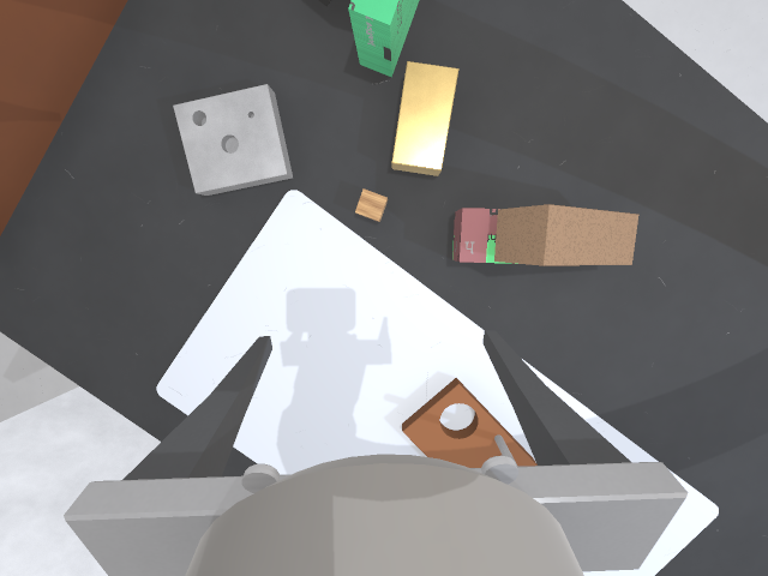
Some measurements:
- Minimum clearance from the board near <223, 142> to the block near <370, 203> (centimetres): 7
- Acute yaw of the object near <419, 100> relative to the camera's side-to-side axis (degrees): 81
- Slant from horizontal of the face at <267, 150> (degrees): 0
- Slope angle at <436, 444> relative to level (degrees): 0
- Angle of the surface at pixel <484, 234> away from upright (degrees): 90
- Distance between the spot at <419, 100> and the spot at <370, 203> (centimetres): 9
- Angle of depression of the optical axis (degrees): 82
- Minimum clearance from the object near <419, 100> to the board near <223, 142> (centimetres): 10
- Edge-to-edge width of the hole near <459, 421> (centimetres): 4
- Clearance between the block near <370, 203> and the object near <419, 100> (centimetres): 3
